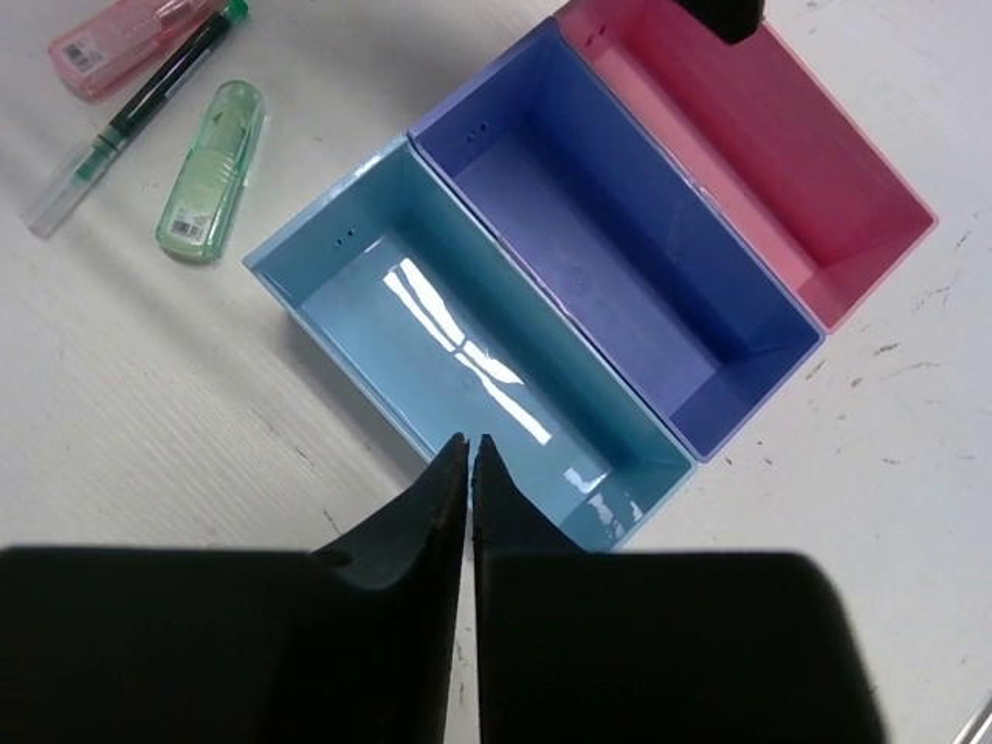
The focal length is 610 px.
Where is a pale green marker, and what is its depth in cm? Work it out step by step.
Pixel: (194, 225)
Endpoints: (183, 259), (242, 83)
Span in pixels = √((242 - 183)² + (259 - 83)²) = 186 px
Physical span ≈ 8.7 cm
Distance = focal length × physical span / span in pixels = 610 × 8.7 / 186 = 28.5 cm
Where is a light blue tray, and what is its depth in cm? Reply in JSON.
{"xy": [388, 270], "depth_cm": 28.7}
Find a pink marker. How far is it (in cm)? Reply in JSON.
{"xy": [121, 39], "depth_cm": 26.9}
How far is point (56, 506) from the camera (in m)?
0.26
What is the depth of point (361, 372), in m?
0.28
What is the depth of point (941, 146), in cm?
33.8
